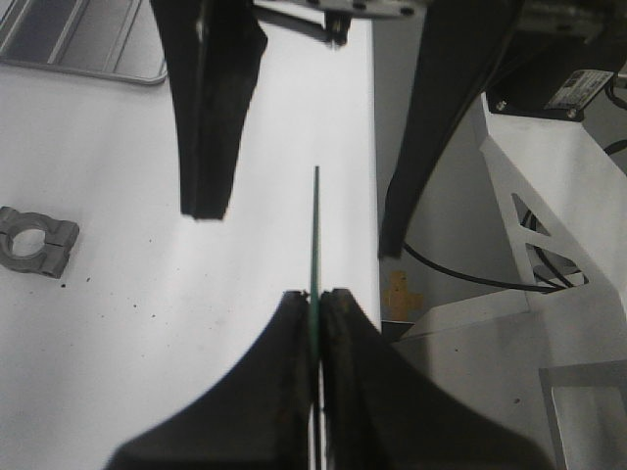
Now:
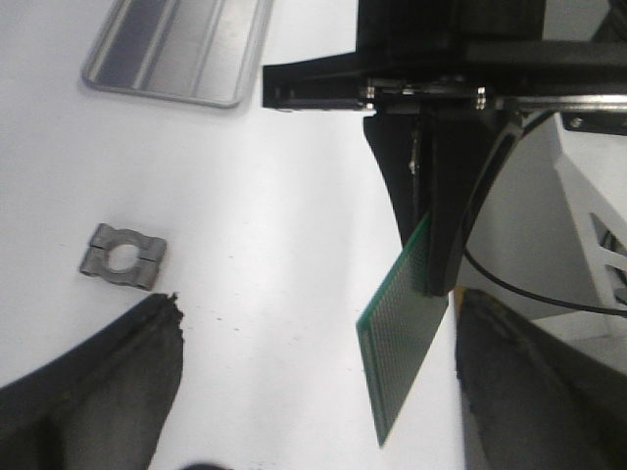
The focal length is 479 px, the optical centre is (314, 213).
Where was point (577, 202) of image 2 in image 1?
[502, 184]
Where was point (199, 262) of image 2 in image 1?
[114, 247]
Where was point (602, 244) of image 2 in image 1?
[523, 223]
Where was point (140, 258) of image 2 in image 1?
[47, 243]
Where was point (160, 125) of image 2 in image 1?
[74, 103]
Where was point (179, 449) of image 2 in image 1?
[88, 442]
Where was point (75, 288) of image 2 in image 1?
out of view
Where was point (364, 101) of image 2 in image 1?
moved
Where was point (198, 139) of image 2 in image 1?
[116, 118]
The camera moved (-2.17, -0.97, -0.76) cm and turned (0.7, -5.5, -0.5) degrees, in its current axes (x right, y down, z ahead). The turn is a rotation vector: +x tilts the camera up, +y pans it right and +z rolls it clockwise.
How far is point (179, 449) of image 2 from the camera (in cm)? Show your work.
Same point in image 1: (88, 442)
Lens distortion: small
With the camera's turn undone = (88, 442) rotated by (-0.7, 5.5, 0.5) degrees = (139, 438)
Disparity in x = 139 - 179 = -40 px
Pixels from centre = 139 - 314 = -175 px
Depth = (focal length * move right - pixels from centre * move ahead) / disparity = (479 * (-2.17) - (-175) * (-0.76)) / (-40) = (-1039.43 - 133) / (-40) = -1172.43 / (-40) = 29.3 cm
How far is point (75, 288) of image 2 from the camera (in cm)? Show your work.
Same point in image 1: out of view, so can't triangulate
Estimated depth ≈ 34.4 cm
